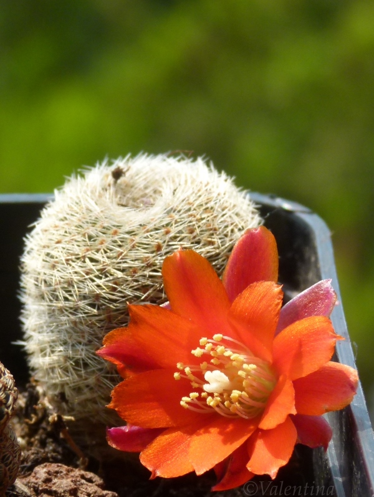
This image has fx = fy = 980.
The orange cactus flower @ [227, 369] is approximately 4cm in width.
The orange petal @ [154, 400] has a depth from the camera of 15cm.
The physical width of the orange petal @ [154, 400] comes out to 1cm.
